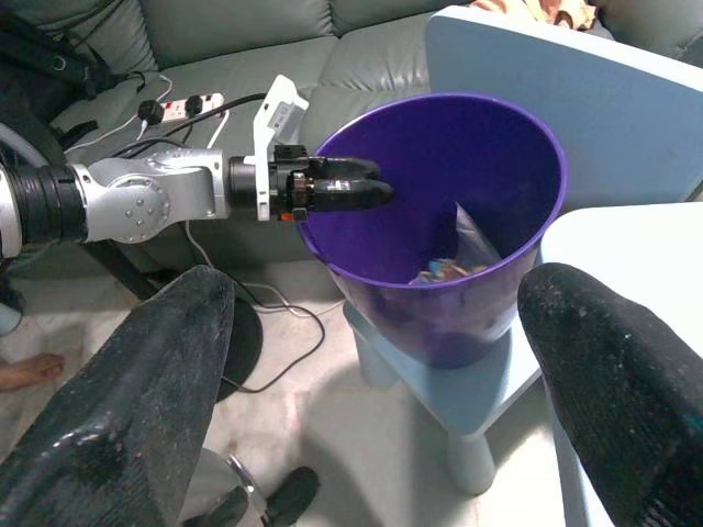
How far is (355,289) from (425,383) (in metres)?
0.311

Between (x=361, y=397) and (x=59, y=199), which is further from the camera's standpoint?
(x=361, y=397)

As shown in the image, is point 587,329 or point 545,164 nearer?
point 587,329

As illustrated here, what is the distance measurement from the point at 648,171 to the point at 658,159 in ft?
0.059

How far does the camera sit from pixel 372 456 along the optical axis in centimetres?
87.3

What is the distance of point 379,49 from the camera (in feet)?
3.100

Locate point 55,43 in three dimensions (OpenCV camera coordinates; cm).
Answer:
(-75.4, -56.0, 115.8)

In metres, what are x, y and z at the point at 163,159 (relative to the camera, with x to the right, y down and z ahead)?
(-0.141, -0.076, 0.343)

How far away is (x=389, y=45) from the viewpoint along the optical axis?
94.7 cm

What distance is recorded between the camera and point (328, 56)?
39.80 inches

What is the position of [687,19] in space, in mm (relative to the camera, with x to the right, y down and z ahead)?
(477, -332, 611)

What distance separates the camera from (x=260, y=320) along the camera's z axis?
1.104 meters

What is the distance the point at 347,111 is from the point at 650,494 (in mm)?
838

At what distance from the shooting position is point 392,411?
0.909 m

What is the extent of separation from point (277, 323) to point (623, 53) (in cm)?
87.1

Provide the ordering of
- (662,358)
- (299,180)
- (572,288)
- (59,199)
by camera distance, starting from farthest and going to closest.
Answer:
(299,180)
(59,199)
(572,288)
(662,358)

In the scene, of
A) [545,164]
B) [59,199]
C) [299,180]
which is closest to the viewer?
[59,199]

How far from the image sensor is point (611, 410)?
0.068m

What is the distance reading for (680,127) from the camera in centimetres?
40.0

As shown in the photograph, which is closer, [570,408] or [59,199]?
[570,408]

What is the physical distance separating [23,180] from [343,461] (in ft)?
2.564

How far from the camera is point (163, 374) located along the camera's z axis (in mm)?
65
